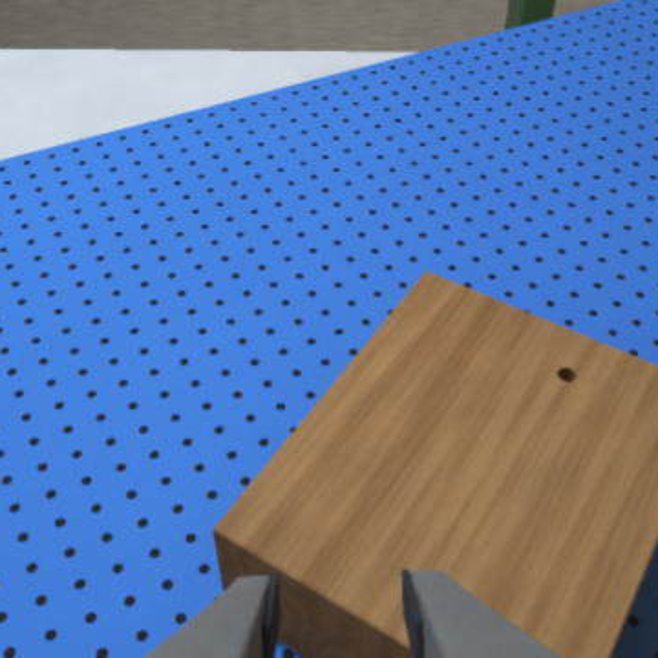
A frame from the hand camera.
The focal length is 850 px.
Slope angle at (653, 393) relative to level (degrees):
0
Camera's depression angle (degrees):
46
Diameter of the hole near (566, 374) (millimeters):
4
